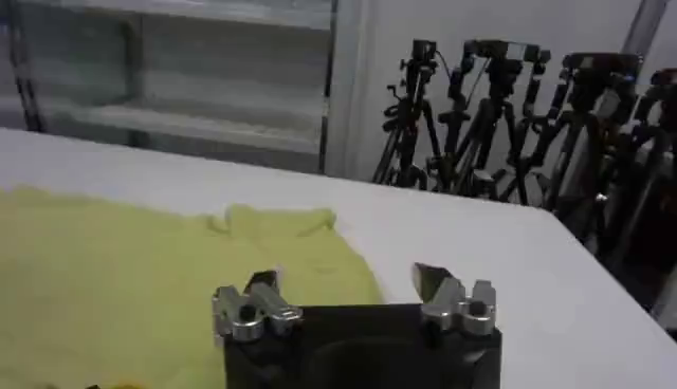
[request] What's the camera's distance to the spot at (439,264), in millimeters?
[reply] 417 millimeters
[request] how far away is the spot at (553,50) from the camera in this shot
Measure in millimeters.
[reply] 1395 millimeters
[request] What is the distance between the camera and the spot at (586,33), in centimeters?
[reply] 136.0 centimeters
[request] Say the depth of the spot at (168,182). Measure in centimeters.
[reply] 56.3 centimeters
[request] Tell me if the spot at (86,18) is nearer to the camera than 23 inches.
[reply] no
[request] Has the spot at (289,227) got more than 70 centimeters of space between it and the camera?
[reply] no
